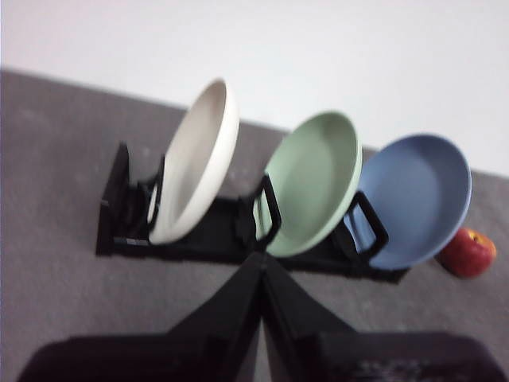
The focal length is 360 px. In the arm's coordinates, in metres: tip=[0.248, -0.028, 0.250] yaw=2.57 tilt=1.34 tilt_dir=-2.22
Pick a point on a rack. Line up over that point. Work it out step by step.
Rack: pixel (223, 234)
Spot straight below the gripper: below the picture
Error right in the picture ≈ 0.024 m
Error up in the picture ≈ 0.281 m
Picture right, in the arm's axes = (cos(yaw), sin(yaw)) = (cos(2.57), sin(2.57)) = (-0.841, 0.541)
Picture up, in the arm's axes = (-sin(yaw), cos(yaw)) = (-0.541, -0.841)
Move = error right × picture right + error up × picture up = 0.024 × (-0.841, 0.541) + 0.281 × (-0.541, -0.841) = (-0.172, -0.223) m
Goal = tip + move = (0.248, -0.028) + (-0.172, -0.223) = (0.076, -0.251) m
Length of the move = √((-0.172)² + (-0.223)²) = 0.282 m
Lined up already (within 0.02 m)? 0.282 ≥ 0.02, so no
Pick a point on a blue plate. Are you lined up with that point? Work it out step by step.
Blue plate: pixel (413, 200)
Spot straight below the gripper: below the picture
Error right in the picture ≈ 0.267 m
Error up in the picture ≈ 0.325 m
Picture right, in the arm's axes = (cos(yaw), sin(yaw)) = (cos(2.57), sin(2.57)) = (-0.841, 0.541)
Picture up, in the arm's axes = (-sin(yaw), cos(yaw)) = (-0.541, -0.841)
Move = error right × picture right + error up × picture up = 0.267 × (-0.841, 0.541) + 0.325 × (-0.541, -0.841) = (-0.400, -0.129) m
Goal = tip + move = (0.248, -0.028) + (-0.400, -0.129) = (-0.152, -0.157) m
Length of the move = √((-0.400)² + (-0.129)²) = 0.420 m
Lined up (within 0.02 m)? 0.420 ≥ 0.02, so no
